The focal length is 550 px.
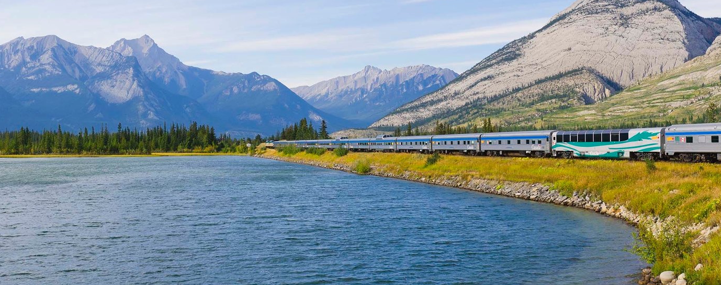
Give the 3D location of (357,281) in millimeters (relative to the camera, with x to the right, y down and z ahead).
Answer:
(-137, 6656, 26349)

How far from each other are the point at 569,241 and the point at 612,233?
387 cm

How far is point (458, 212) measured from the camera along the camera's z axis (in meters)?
47.8

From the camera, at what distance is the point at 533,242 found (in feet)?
114

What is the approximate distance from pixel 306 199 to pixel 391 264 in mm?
31521

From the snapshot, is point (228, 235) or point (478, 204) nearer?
point (228, 235)

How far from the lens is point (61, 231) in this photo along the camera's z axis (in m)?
40.3

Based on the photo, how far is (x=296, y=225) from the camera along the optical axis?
4259cm

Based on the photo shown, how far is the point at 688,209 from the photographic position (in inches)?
1349

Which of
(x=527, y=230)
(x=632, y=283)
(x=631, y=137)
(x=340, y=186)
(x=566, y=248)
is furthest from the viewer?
(x=340, y=186)

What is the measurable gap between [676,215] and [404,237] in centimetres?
1709

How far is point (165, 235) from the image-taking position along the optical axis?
3860 centimetres

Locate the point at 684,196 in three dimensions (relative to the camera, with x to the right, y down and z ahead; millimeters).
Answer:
(21910, 3642, 37103)

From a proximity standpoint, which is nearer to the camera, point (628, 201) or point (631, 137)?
point (628, 201)

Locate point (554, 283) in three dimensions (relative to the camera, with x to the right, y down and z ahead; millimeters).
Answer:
(8936, 6487, 25351)

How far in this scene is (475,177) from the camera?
70.5m

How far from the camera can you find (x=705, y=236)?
27.7 m

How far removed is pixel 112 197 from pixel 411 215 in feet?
122

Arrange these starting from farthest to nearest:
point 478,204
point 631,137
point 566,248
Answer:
point 631,137 → point 478,204 → point 566,248

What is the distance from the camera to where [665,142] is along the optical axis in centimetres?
5757

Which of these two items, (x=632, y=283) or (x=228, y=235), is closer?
(x=632, y=283)

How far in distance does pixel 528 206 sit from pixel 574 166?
43.1 feet

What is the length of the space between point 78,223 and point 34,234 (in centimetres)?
563
